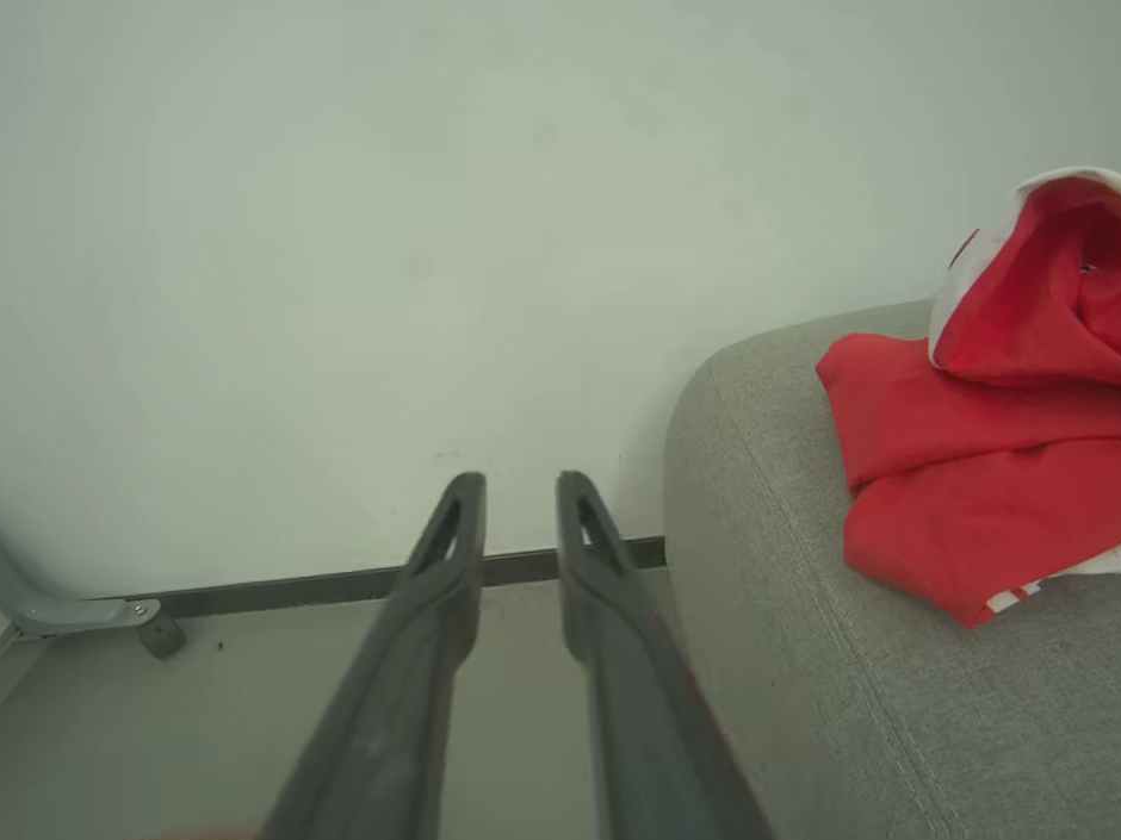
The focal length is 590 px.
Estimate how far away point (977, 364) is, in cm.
22.7
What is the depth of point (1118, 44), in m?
0.407
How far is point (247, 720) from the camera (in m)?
0.676
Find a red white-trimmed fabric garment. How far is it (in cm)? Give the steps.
Position in the image: (1075, 436)
Endpoints: (1043, 175), (1104, 573)
Apparent span = √((1104 − 1043)² + (573 − 175)²) = 403 px
Real span ≈ 14.4 cm
Distance = focal length × real span ÷ apparent span = 590 × 14.4 ÷ 403 = 21.1 cm
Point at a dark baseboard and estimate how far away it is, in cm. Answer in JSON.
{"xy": [524, 567], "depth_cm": 75.2}
